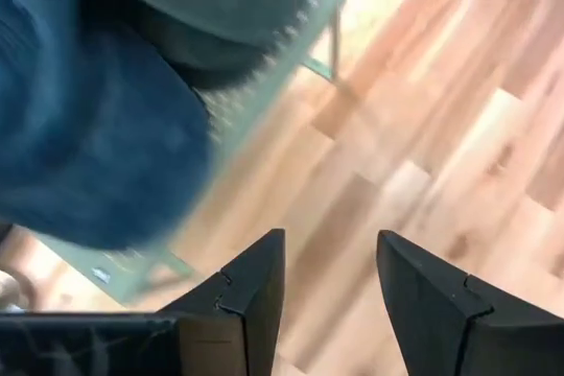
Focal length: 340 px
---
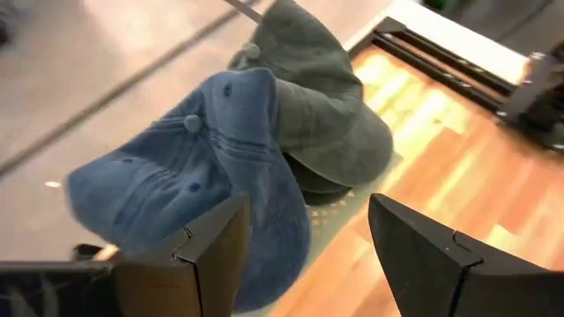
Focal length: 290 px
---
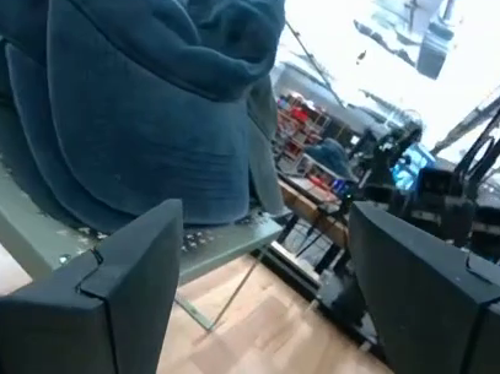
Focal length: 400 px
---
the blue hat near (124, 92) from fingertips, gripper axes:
Left: 78 millimeters, up: 8 millimeters, forward: 152 millimeters.
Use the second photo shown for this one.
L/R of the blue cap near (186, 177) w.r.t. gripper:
Left.
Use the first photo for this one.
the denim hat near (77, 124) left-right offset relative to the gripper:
Left: 148 millimeters.
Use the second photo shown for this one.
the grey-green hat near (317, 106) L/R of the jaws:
Right.
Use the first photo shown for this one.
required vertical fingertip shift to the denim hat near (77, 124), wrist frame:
Up: 23 millimeters.
